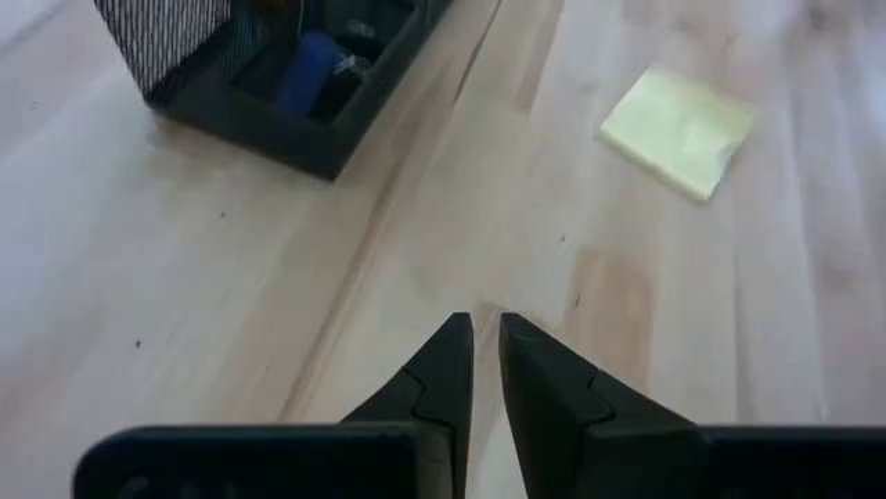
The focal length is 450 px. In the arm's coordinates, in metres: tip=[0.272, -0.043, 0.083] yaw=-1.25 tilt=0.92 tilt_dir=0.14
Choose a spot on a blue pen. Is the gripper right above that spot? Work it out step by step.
Blue pen: at (308, 69)
Going straight down, the gripper lands at: (426, 409)
Offset right in the picture: about -0.067 m
Offset up in the picture: about 0.149 m
Picture right, in the arm's axes = (cos(yaw), sin(yaw)) = (cos(-1.25), sin(-1.25)) = (0.315, -0.949)
Picture up, in the arm's axes = (-sin(yaw), cos(yaw)) = (0.949, 0.315)
Move = offset right * picture right + offset up * picture up = -0.067 * (0.315, -0.949) + 0.149 * (0.949, 0.315) = (0.120, 0.111) m
Target = tip + move = (0.272, -0.043) + (0.120, 0.111) = (0.392, 0.068) m
Distance to move = sqrt(0.120^2 + 0.111^2) = 0.163 m
Lined up (within 0.02 m)? 0.163 >= 0.02, so no
